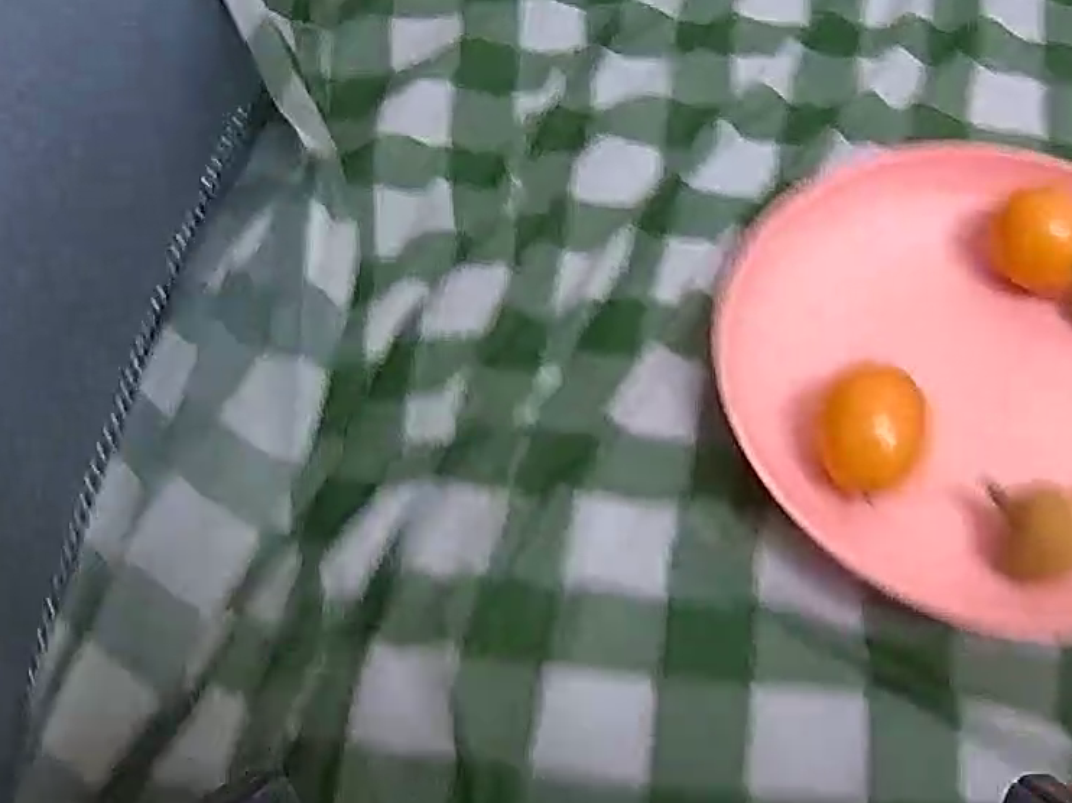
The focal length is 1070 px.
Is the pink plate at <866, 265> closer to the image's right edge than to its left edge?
Yes
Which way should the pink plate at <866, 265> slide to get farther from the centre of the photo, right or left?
Right
